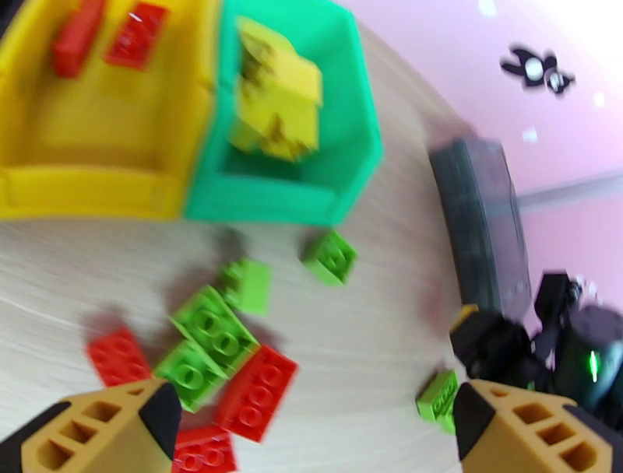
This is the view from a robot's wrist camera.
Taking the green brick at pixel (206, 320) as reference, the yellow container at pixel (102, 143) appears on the left side in the photo.
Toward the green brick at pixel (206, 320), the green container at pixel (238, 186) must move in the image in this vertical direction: down.
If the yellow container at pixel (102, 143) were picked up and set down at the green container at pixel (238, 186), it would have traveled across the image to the right.
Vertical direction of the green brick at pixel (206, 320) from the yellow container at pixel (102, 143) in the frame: down
